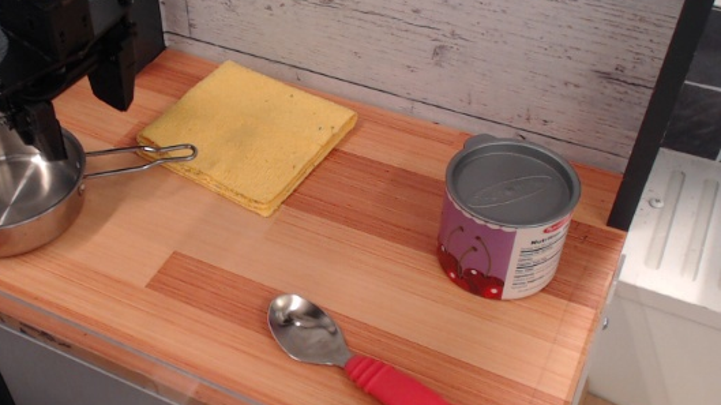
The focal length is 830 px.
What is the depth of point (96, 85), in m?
0.511
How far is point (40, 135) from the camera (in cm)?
45.3
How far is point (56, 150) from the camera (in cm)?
47.3
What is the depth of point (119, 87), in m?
0.496
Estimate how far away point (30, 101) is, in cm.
43.9
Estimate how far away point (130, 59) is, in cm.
48.5
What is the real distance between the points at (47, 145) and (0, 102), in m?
0.039
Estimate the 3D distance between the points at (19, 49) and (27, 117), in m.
0.036
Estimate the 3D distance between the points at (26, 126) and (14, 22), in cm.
5.5
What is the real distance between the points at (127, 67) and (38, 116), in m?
0.069
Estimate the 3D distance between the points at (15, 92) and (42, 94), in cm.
1.7
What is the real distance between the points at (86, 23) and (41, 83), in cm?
4.2
